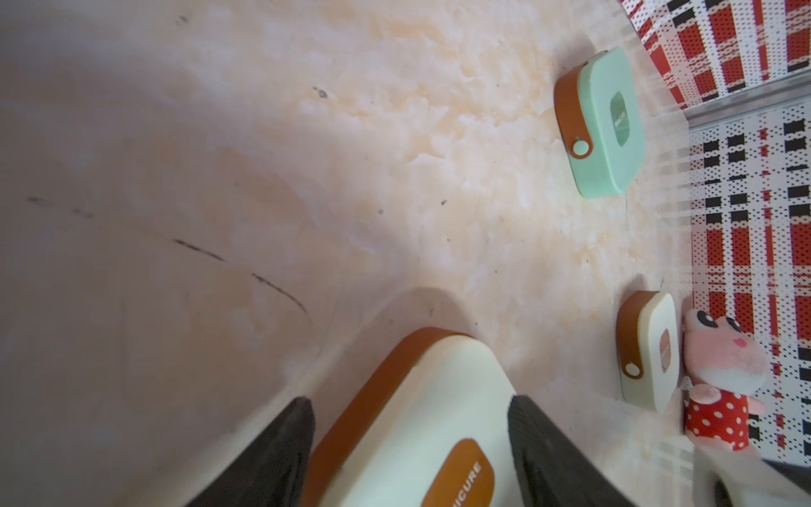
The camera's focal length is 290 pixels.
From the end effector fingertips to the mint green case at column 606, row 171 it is 23.6 cm.
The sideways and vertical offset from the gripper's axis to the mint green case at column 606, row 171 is 15.9 cm right and 3.7 cm up.
